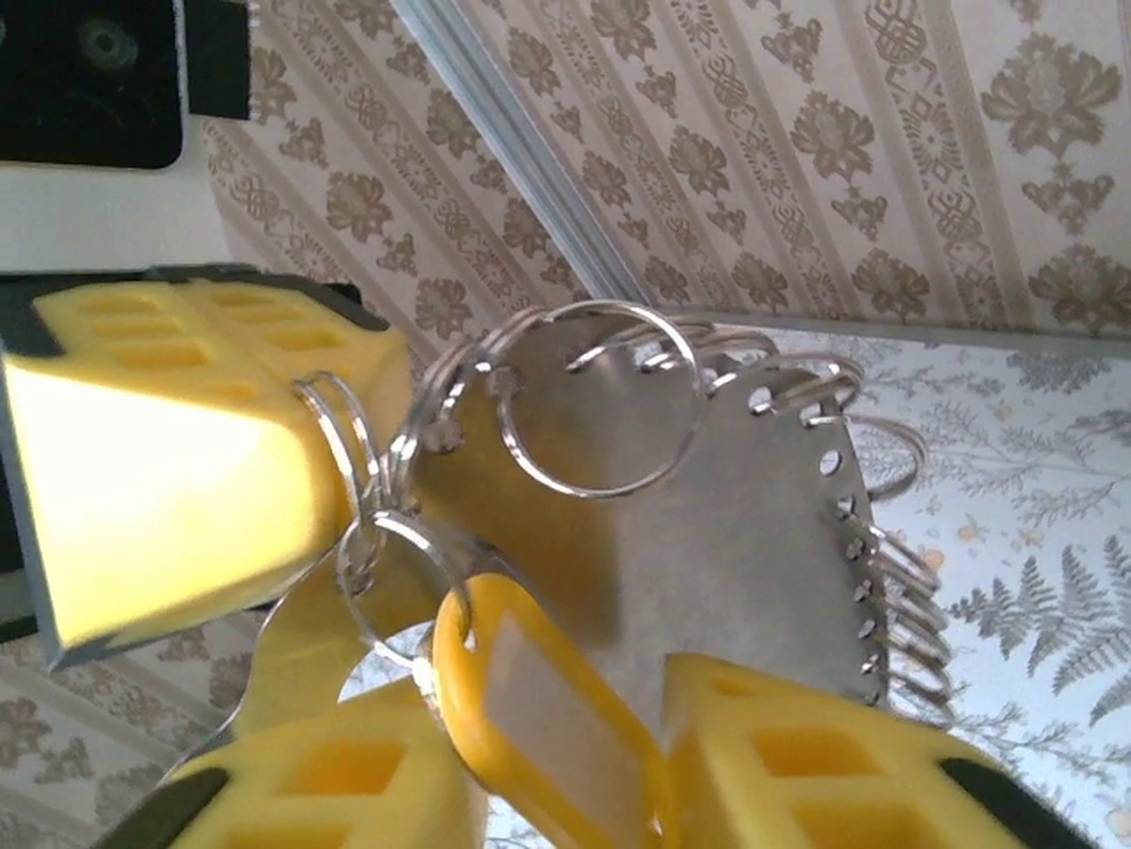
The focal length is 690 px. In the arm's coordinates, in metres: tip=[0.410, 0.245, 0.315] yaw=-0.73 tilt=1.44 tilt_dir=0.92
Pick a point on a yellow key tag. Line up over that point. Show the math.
Yellow key tag: at (539, 708)
Where the gripper would land: (579, 687)
Offset right in the picture ≈ 0.004 m
Offset up in the picture ≈ -0.014 m
Picture right, in the arm's axes = (cos(yaw), sin(yaw)) = (cos(-0.73), sin(-0.73)) = (0.745, -0.667)
Picture up, in the arm's axes = (-sin(yaw), cos(yaw)) = (0.667, 0.745)
Move = offset right · picture right + offset up · picture up = 0.004 · (0.745, -0.667) + (-0.014) · (0.667, 0.745) = (-0.006, -0.013) m
New position = tip + move = (0.410, 0.245) + (-0.006, -0.013) = (0.404, 0.232) m
Distance to move = √((-0.006)² + (-0.013)²) = 0.014 m
Lined up to begin with (within 0.02 m)? 0.014 < 0.02, so yes
